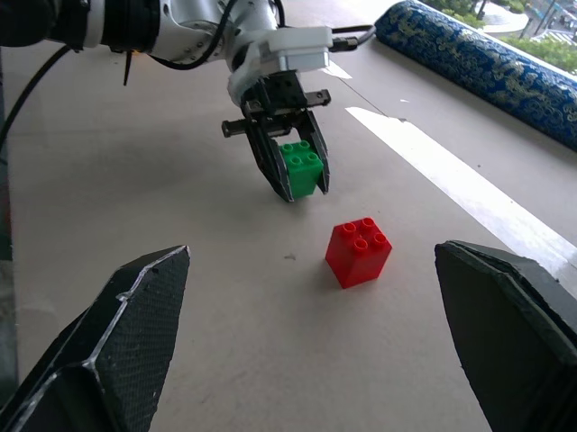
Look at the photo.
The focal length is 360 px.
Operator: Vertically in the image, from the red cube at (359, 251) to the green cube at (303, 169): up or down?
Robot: up
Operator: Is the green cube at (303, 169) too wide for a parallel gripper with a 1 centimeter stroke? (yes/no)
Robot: yes
